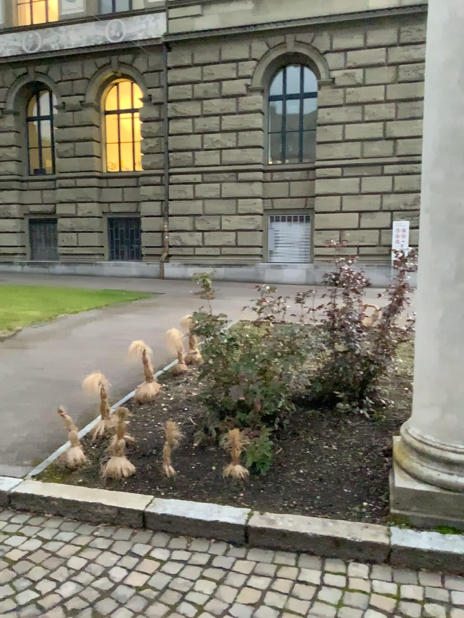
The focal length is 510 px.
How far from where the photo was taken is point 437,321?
2.55 metres

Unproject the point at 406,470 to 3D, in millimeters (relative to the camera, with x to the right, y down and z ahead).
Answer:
(905, 872, 2643)

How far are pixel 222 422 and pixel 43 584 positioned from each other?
5.06ft

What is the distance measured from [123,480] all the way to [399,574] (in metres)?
1.60

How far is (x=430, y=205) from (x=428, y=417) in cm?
109

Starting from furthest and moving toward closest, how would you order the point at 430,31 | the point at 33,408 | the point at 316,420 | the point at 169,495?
the point at 33,408, the point at 316,420, the point at 169,495, the point at 430,31

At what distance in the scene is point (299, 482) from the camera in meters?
2.94

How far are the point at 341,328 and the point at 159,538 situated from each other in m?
2.02

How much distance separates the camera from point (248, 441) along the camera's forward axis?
3305 mm

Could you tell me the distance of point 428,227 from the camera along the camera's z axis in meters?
2.58

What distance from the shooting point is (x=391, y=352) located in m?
3.93

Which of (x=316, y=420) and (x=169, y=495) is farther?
(x=316, y=420)

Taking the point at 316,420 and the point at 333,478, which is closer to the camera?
the point at 333,478

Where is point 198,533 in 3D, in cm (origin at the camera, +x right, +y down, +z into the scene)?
(-17, 119, 262)

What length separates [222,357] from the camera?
3484 mm

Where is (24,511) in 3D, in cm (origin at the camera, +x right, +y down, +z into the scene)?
(-117, 118, 288)

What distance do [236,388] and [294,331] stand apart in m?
0.55

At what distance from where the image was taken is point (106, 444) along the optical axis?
11.3 ft

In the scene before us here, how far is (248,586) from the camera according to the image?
2.27m

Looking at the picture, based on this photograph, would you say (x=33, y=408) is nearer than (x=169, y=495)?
No

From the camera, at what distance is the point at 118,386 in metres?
4.97

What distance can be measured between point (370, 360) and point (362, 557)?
5.44 ft

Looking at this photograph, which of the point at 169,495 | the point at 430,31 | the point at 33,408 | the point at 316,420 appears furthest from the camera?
the point at 33,408
